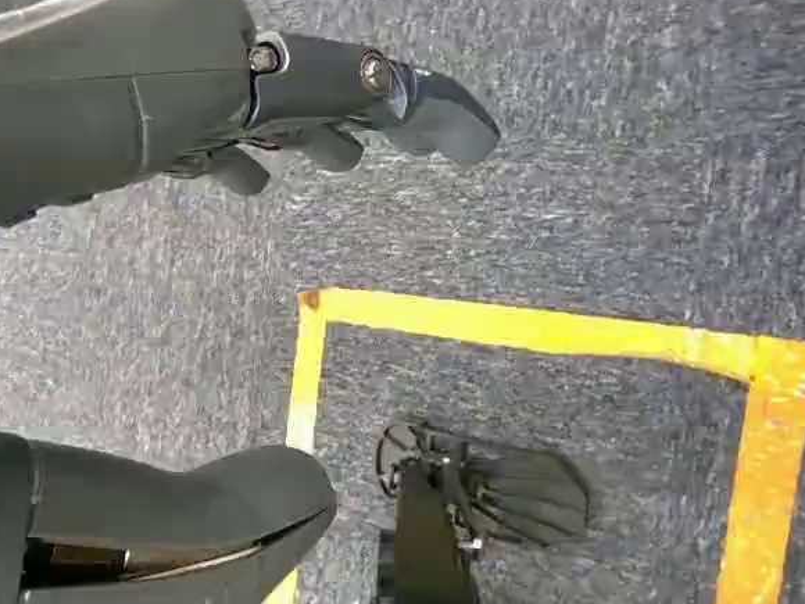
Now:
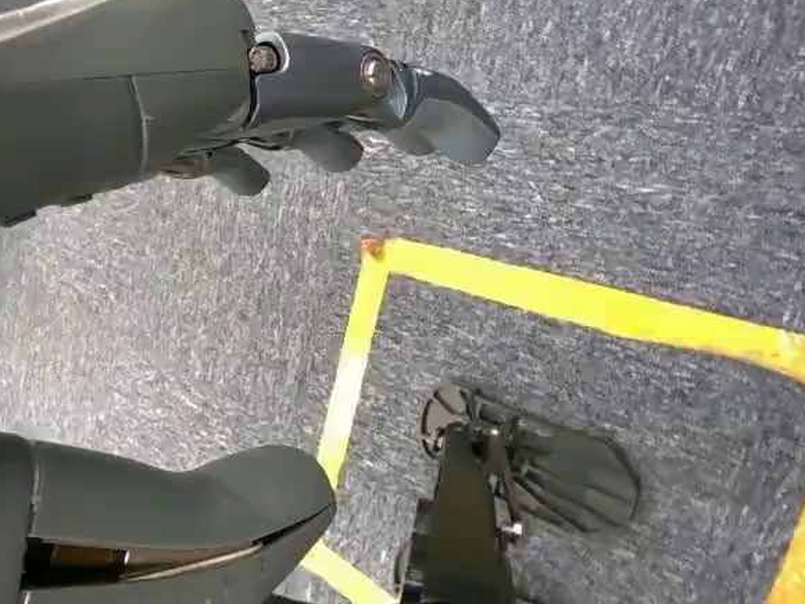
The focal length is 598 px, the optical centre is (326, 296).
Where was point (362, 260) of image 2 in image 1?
[300, 312]
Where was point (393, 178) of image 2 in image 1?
[320, 231]
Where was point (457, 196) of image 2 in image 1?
[382, 241]
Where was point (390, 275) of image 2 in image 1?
[328, 324]
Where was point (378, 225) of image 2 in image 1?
[311, 277]
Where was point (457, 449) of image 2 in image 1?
[413, 483]
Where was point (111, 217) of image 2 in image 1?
[42, 300]
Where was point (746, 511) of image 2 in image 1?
[684, 501]
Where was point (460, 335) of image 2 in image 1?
[402, 372]
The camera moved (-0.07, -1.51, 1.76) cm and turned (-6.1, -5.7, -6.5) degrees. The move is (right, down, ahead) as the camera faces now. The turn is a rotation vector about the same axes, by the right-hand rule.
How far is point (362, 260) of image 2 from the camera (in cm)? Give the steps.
Match in image 1: (300, 312)
Lens distortion: small
With the camera's turn undone = (300, 312) rotated by (6.1, 5.7, 6.5) degrees = (361, 249)
Parallax in y = 249 − 260 = -11 px
Pixels from centre = 249 − 296 = -47 px
Depth = (focal length × move down − pixels from centre × move ahead) / parallax = (598 × (-1.51) − (-47) × 1.76) / (-11) = (-902.98 − (-82.72)) / (-11) = -820.26 / (-11) = 74.6 cm
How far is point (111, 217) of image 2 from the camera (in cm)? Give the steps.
Match in image 1: (42, 300)
Lens distortion: small
With the camera's turn undone = (42, 300) rotated by (6.1, 5.7, 6.5) degrees = (115, 209)
Parallax in y = 209 − 217 = -8 px, too small to triangulate
Estimated depth ≈ 113.6 cm
